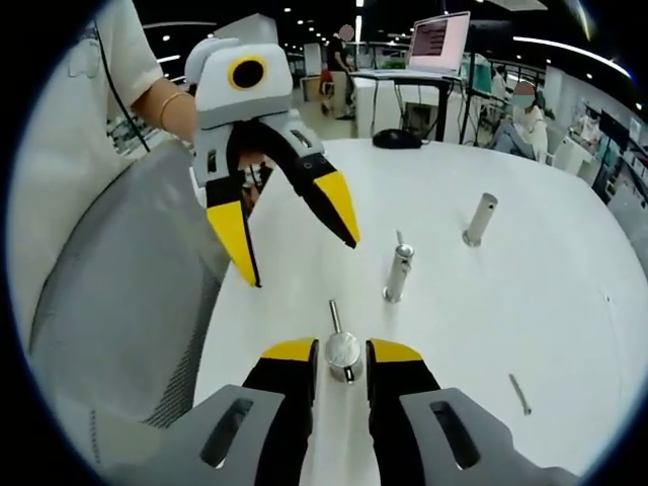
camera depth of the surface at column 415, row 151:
40.5 centimetres
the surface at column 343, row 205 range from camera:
12.4 centimetres
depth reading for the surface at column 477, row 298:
17.6 centimetres
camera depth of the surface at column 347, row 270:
21.3 centimetres
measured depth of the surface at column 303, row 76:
398.5 centimetres
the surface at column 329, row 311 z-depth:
18.5 centimetres
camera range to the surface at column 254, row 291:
20.4 centimetres
